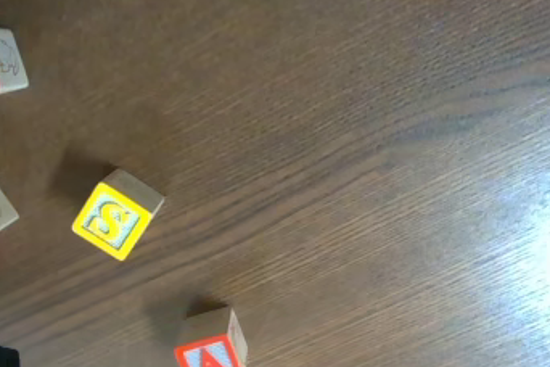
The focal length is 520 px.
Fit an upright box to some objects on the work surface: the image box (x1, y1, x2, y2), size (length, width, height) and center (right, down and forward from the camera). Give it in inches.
1. yellow letter block: [72, 171, 164, 261], [1.4, 1.2, 1.2], [-3.1, 0.5, 10.6] in

